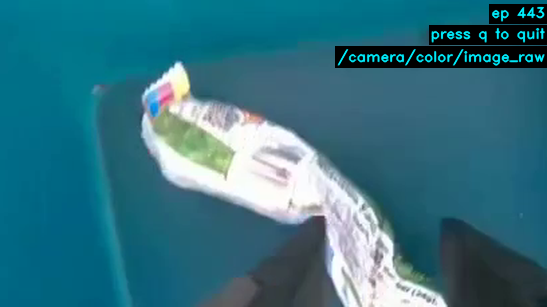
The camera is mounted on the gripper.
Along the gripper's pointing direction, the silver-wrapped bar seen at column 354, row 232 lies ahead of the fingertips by 0.5 in.
